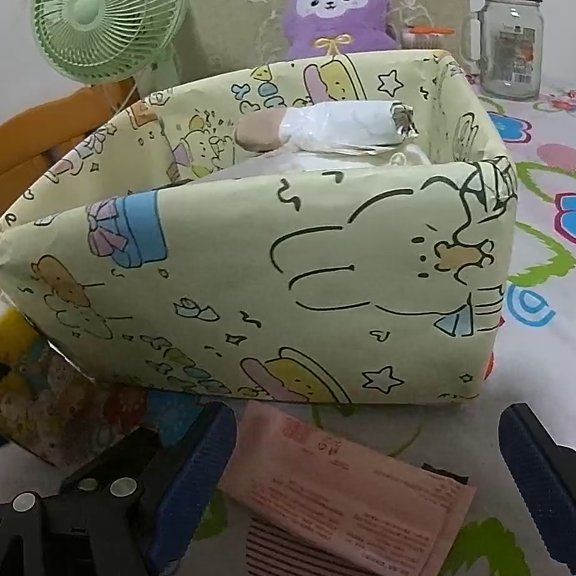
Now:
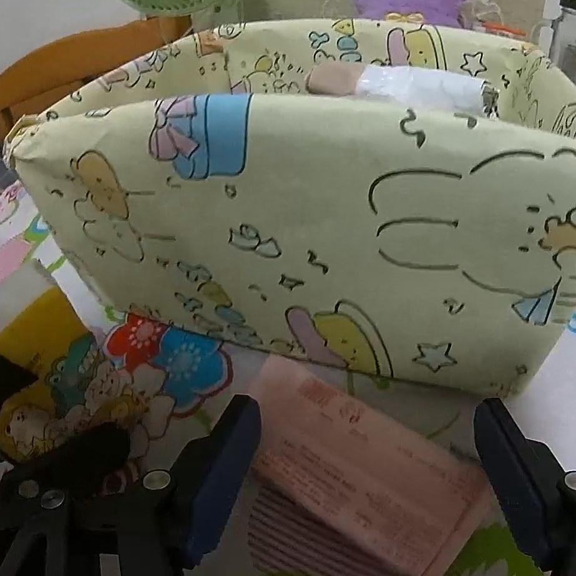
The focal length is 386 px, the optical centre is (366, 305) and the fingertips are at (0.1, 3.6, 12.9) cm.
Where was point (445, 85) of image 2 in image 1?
[358, 115]
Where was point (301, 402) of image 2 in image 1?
[283, 442]
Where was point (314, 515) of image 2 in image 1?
[305, 540]
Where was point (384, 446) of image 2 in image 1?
[362, 471]
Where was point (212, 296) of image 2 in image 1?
[177, 359]
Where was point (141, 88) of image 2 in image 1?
[87, 173]
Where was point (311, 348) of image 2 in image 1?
[273, 390]
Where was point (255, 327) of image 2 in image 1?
[221, 379]
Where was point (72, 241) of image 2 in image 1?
[50, 328]
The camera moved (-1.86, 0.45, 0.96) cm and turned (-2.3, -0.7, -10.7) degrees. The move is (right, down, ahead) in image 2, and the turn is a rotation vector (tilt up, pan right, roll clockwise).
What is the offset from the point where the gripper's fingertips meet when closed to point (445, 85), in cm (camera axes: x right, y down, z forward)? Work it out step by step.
Same point in image 1: (358, 115)
Lens distortion: too large to triangulate
Estimated depth ~ 13.8 cm
Right of the camera ~ 3.3 cm
Down from the camera ~ -9.0 cm
Offset = (right, down, depth) - fingertips = (3.3, -9.0, 13.8) - (0.1, 3.6, 12.9) = (3.2, -12.6, 0.9) cm
Between the fingers? no
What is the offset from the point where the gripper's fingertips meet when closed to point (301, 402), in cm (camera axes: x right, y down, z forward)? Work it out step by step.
Same point in image 1: (283, 442)
Lens distortion: too large to triangulate
Estimated depth ~ 12.1 cm
Right of the camera ~ -2.1 cm
Down from the camera ~ 3.2 cm
Offset = (right, down, depth) - fingertips = (-2.1, 3.2, 12.1) - (0.1, 3.6, 12.9) = (-2.2, -0.4, -0.8) cm
Between the fingers? maybe
